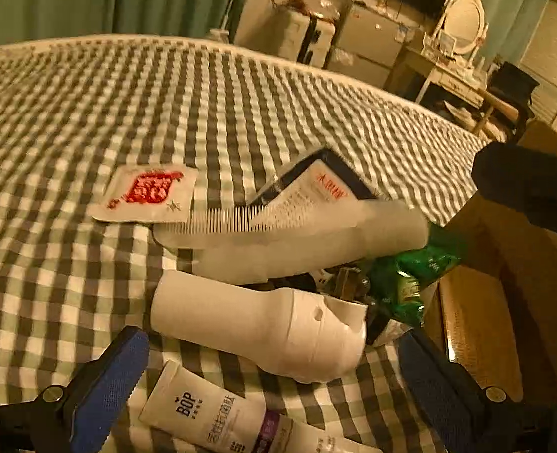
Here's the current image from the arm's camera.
Work out which of the checked bedspread at (37, 126) and point (94, 84) is closer to the camera. -> The checked bedspread at (37, 126) is in front.
Need to know the nearer one: point (220, 1) or point (499, 315). -> Point (499, 315) is closer.
In this picture, how far from the camera is point (529, 204)? -> Estimated at 6.4 cm.
